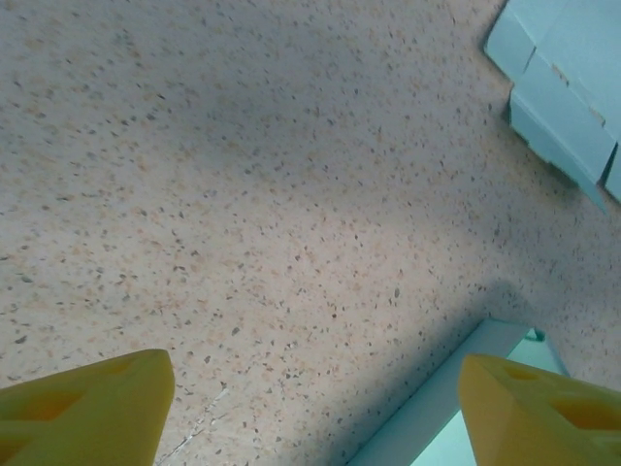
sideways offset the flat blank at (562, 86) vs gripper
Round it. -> 0.18 m to the right, roughly.
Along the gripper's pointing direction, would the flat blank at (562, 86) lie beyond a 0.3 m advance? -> no
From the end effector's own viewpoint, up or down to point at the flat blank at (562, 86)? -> Shift up.
